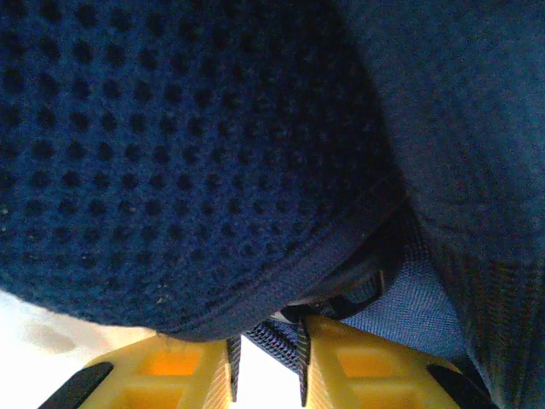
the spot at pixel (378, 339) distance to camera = 7.4 cm
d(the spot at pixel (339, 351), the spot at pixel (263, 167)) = 4.1 cm
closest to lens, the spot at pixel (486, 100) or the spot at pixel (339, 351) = the spot at pixel (486, 100)
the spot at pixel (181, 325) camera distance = 6.7 cm
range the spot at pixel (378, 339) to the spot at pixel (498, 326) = 2.3 cm
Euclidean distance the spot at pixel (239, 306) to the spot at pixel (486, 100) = 5.3 cm
